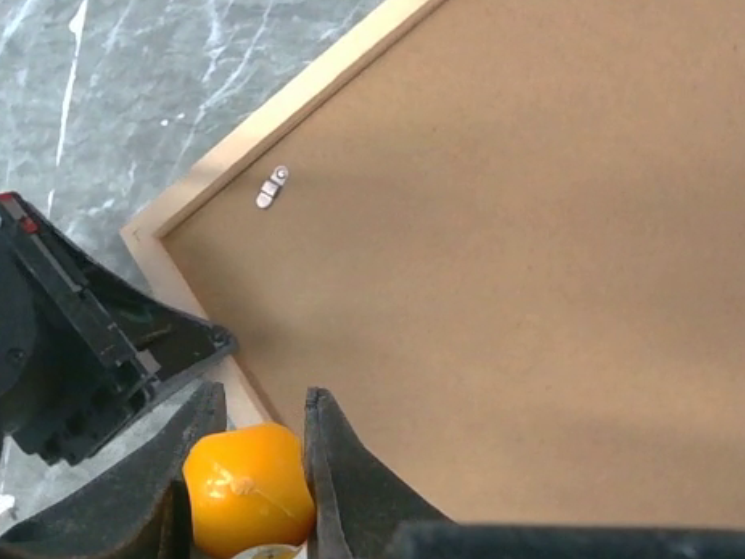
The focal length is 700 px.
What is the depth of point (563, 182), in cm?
30.3
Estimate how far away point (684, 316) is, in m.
0.284
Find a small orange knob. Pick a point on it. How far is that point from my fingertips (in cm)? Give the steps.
Where the fingertips would meet: pixel (267, 399), depth ≈ 14.9 cm
Small orange knob: pixel (245, 463), depth ≈ 9.3 cm
Forward = object depth - fingertip depth = 9.3 - 14.9 = -5.6 cm
Right of the fingertips ≈ -0.1 cm
Down from the fingertips ≈ 0.2 cm
Straight-line distance = sqrt(forward^2 + right^2 + down^2) = sqrt((-5.6)^2 + (-0.1)^2 + 0.2^2) = 5.6 cm
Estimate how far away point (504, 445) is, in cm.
30.4
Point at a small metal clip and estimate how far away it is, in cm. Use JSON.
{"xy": [274, 184], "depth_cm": 35.0}
